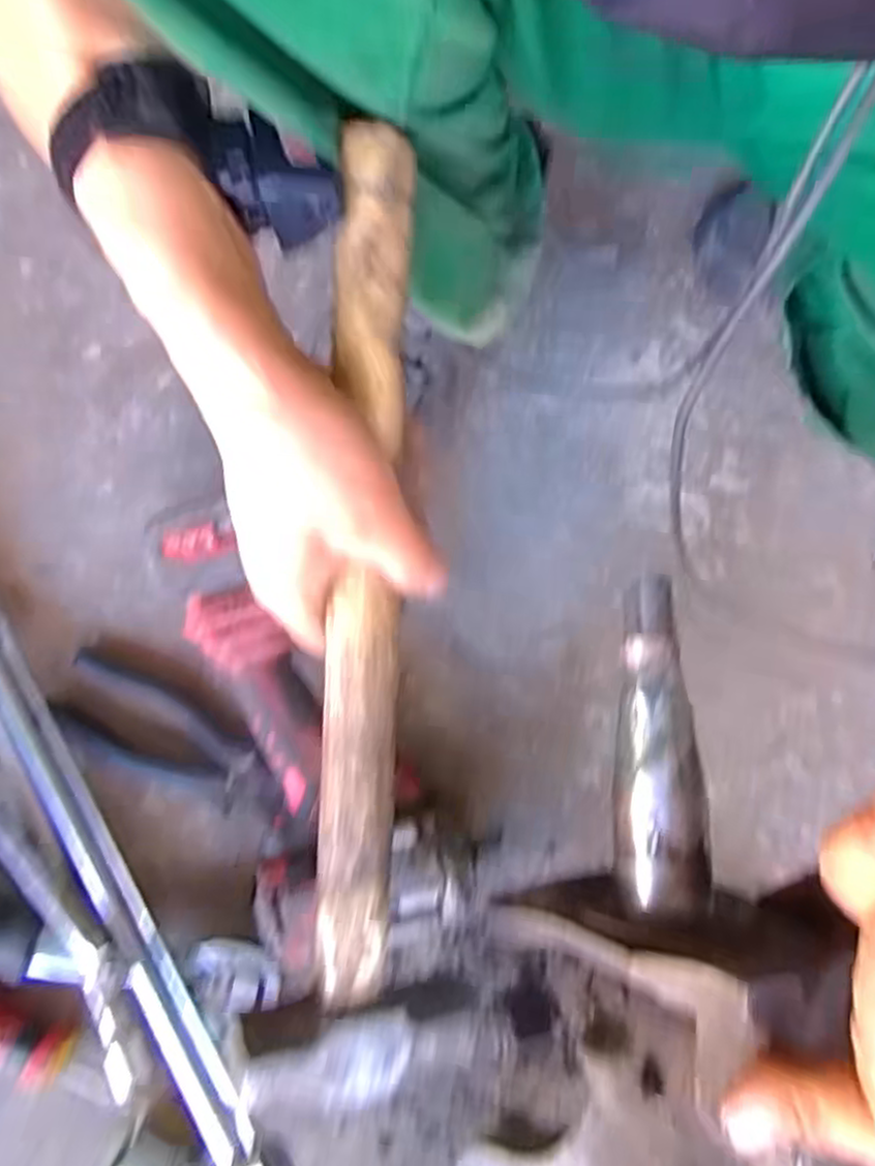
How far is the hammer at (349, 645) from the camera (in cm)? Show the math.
Edge pixels: (404, 134), (318, 1047)
Physical span across the view: about 37.7 cm
Span in pixels = sqrt((404 - 318)^2 + (1047 - 134)^2) = 917 px
Focal length: about 760 px
Depth = focal length * physical span / span in pixels = 760 * 37.7 / 917 = 31.2 cm
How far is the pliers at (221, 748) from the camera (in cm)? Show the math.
Edge pixels: (52, 703), (284, 807)
Physical span across the view: about 15.6 cm
Span in pixels = sqrt((284 - 52)^2 + (807 - 703)^2) = 254 px
Depth = focal length * physical span / span in pixels = 760 * 15.6 / 254 = 46.7 cm
